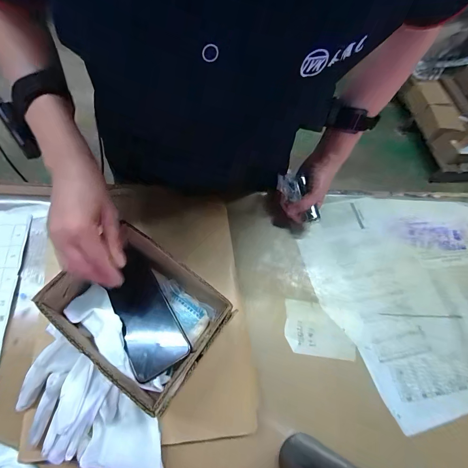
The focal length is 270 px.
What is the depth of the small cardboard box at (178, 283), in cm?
36.2
